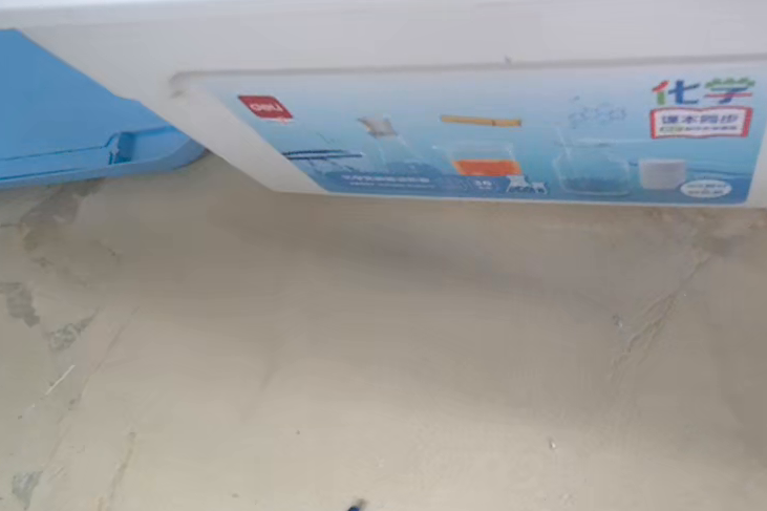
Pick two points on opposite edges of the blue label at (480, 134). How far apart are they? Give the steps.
Real size ≈ 17.8 cm
Edge pixels: (259, 134), (762, 134)
Apparent size = 762 - 259 = 503 px
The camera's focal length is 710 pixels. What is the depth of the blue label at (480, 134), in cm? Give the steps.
Depth = focal length * real size / apparent size = 710 * 17.8 / 503 = 25.1 cm
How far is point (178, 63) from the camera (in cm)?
22.4
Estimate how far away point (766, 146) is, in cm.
22.8
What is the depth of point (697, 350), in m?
0.280
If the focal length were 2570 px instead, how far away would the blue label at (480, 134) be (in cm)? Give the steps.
Depth = focal length * real size / apparent size = 2570 * 17.8 / 503 = 90.9 cm
